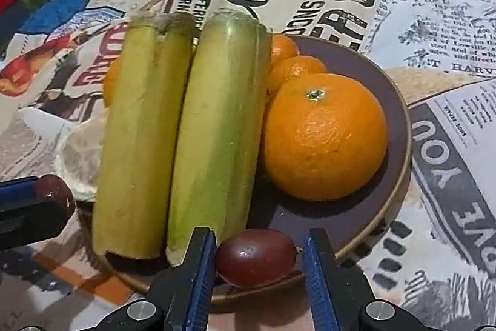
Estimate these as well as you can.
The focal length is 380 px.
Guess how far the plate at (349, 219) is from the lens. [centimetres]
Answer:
15.8cm.
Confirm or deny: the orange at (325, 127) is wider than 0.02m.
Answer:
Yep.
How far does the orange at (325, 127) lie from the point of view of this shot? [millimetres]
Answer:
153mm.
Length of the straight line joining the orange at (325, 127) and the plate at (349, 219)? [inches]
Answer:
1.6in.
